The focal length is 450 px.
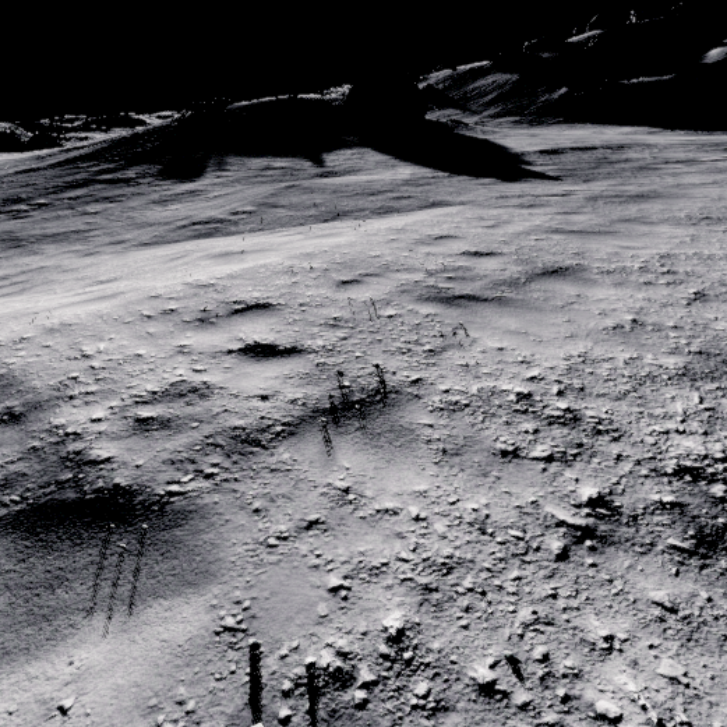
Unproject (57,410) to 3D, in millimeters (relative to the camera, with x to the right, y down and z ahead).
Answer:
(-2117, 326, 2946)

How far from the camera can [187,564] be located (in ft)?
6.51

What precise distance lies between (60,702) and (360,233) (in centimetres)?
735

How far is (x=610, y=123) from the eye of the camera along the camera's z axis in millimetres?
49924

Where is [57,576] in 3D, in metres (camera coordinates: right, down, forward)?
(-1.40, 0.97, 1.97)

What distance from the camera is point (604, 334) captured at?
441 cm

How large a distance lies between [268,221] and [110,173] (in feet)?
47.7

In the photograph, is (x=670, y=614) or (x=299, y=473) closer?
(x=670, y=614)

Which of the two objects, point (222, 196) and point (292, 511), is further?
point (222, 196)

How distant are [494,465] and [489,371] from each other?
116 centimetres

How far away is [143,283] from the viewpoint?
6.07m

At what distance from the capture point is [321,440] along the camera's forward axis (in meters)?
2.78

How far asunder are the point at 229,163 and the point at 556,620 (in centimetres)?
2184

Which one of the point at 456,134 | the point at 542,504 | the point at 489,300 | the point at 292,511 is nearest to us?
the point at 292,511

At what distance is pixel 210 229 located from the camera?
36.1ft

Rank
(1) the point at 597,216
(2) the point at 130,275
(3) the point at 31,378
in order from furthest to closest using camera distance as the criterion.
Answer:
(1) the point at 597,216
(2) the point at 130,275
(3) the point at 31,378

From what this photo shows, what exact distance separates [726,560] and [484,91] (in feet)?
269

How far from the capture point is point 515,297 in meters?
5.22

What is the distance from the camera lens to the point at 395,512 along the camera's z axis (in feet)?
7.54

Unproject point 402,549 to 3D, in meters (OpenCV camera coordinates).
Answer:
(0.17, 0.85, 2.11)

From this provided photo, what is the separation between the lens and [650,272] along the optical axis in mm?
6027

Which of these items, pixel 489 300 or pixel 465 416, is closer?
pixel 465 416

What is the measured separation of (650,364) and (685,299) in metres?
1.85
